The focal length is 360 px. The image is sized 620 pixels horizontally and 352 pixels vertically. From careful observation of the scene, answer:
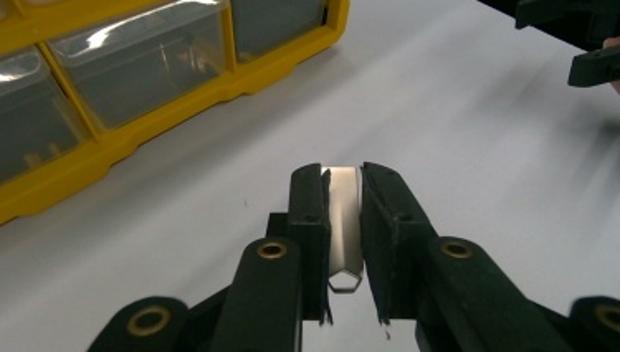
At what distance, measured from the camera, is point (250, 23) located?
0.29 m

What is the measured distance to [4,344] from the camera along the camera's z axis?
196 millimetres

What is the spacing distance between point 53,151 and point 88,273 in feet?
0.28

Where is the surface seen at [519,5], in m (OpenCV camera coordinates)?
(0.178, -0.144, 0.304)

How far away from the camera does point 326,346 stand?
21.3 centimetres

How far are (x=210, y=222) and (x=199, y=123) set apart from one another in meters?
0.10

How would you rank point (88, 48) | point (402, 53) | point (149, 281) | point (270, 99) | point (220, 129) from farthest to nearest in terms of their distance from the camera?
point (402, 53)
point (270, 99)
point (220, 129)
point (149, 281)
point (88, 48)

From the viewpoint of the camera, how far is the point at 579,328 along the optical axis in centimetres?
5.6

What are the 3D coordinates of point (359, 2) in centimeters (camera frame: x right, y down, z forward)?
(6.2, -21.6, 44.5)

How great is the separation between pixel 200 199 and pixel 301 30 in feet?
0.63

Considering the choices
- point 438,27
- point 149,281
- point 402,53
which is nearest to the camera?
point 149,281

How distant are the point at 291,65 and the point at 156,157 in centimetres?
15.2

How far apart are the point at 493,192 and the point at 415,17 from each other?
10.01 inches

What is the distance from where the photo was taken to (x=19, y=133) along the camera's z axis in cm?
21.3

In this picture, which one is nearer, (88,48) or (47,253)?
(88,48)

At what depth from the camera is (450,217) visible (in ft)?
0.90

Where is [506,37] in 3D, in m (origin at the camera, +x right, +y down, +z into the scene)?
(0.236, -0.167, 0.430)

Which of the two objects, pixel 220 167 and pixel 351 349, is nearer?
pixel 351 349

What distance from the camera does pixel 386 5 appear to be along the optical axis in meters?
0.45

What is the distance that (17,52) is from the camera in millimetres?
177

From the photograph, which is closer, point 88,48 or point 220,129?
point 88,48

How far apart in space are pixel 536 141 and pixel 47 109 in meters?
0.39

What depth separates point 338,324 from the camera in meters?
0.22
